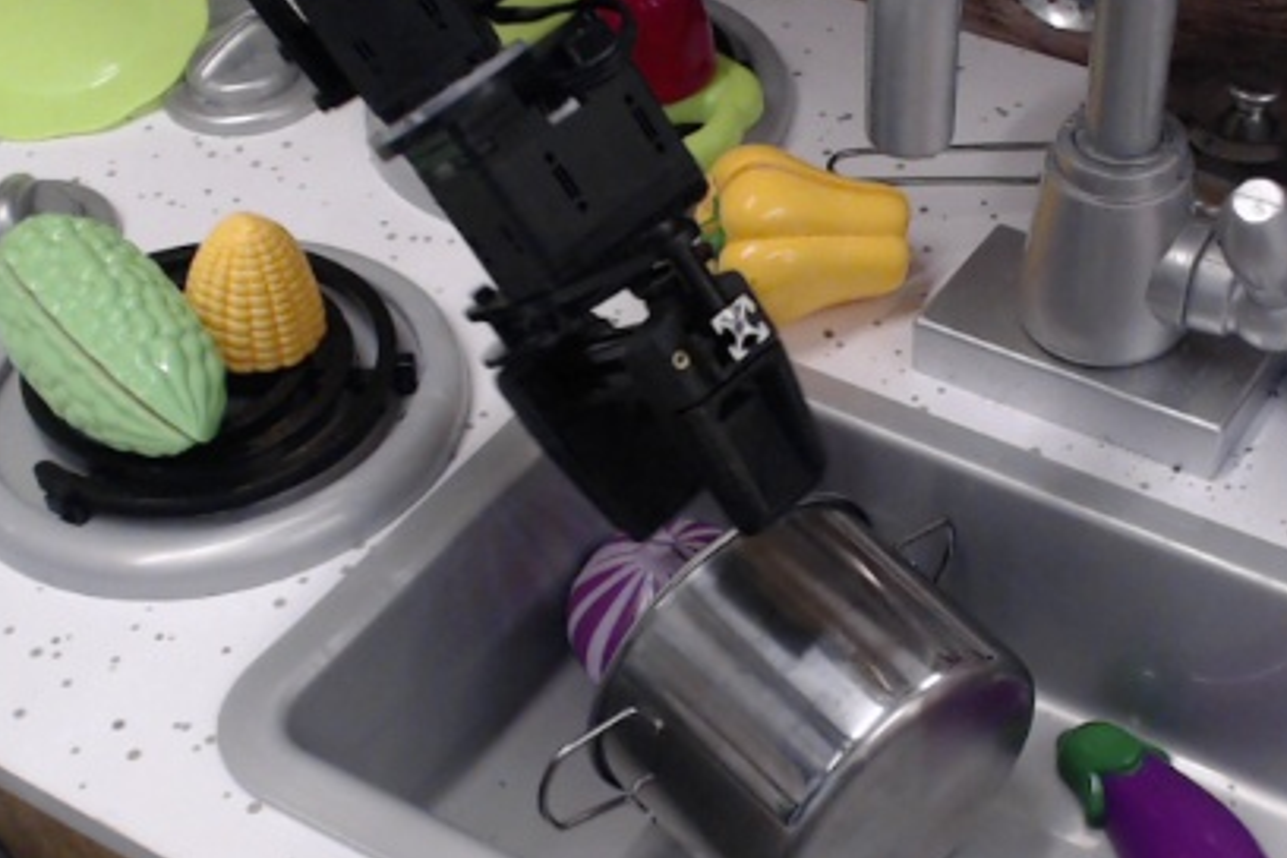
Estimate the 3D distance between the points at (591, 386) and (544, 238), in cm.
4.9
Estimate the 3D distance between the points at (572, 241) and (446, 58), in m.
0.045
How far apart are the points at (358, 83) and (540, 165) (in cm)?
4.0
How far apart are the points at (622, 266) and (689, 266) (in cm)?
1.6
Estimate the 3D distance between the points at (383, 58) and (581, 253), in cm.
5.6
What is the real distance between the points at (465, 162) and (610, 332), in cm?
5.3
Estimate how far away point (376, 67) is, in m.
0.391
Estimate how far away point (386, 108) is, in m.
0.394
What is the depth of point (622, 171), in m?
0.414
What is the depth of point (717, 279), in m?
0.389
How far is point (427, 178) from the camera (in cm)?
41.2
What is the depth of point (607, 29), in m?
0.413
